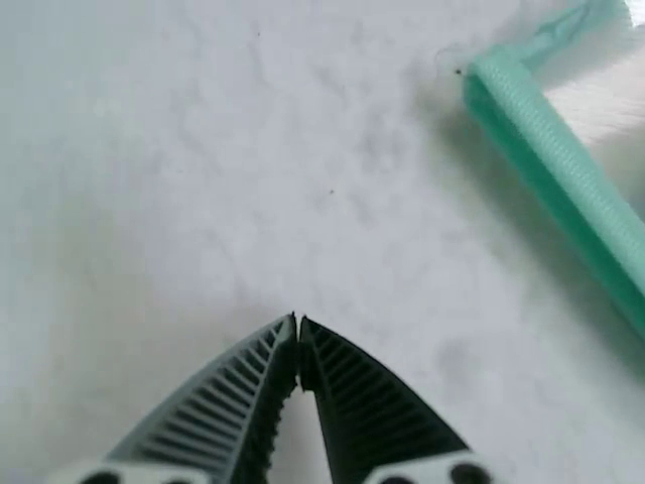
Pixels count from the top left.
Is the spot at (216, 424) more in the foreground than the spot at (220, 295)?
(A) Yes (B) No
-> (A) Yes
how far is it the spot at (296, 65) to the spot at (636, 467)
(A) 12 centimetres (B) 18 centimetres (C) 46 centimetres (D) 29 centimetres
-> (B) 18 centimetres
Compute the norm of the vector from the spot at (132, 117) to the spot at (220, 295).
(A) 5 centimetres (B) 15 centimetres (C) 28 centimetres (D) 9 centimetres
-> (D) 9 centimetres
